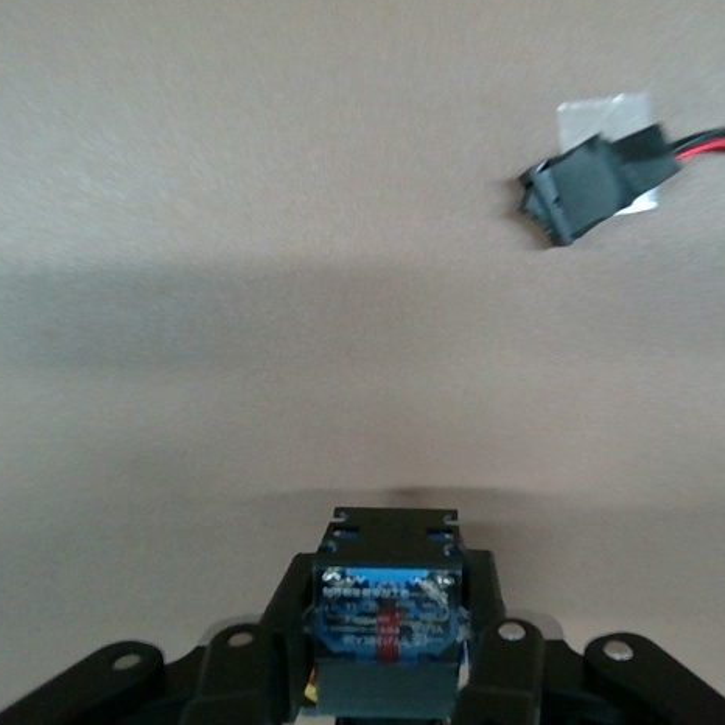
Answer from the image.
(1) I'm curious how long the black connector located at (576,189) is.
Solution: 0.038 m
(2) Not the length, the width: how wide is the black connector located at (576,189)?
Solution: 0.019 m
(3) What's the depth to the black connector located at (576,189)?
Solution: 0.149 m
